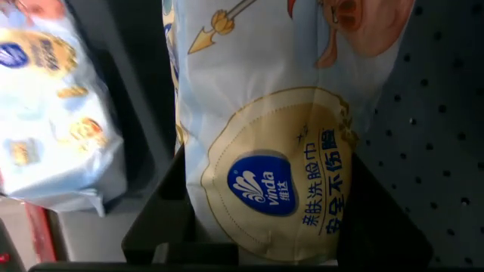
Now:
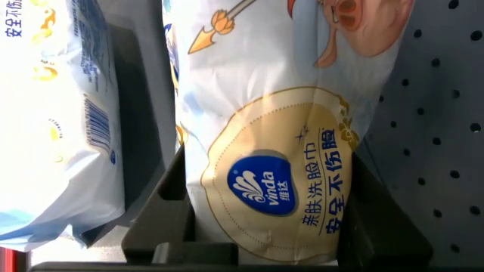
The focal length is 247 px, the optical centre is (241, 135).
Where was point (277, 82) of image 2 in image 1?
moved
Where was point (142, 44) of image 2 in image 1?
[117, 61]
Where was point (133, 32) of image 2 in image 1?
[108, 51]
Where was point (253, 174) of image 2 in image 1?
moved
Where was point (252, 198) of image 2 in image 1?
moved
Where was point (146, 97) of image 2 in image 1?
[128, 102]
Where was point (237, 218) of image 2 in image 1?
moved
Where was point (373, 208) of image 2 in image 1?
on the gripper
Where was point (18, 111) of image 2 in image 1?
[68, 117]
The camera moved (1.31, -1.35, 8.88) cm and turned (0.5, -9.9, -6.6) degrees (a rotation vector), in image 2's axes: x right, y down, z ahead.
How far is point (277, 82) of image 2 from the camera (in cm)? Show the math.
Same point in image 1: it moved, so can't triangulate
Estimated depth ≈ 6.3 cm
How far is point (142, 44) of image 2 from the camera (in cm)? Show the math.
Same point in image 1: (117, 61)
Lens distortion: small
Corrected for the turn = (117, 61) rotated by (-0.5, 9.9, 6.6) degrees = (175, 58)
Shift in x = 175 - 142 = 33 px
Pixels from centre = 175 - 241 = -66 px
Depth = (focal length * move right - pixels from centre * move ahead) / shift = (247 * 1.31 - (-66) * 8.88) / 33 = (323.57 - (-586.08)) / 33 = 909.65 / 33 = 27.6 cm
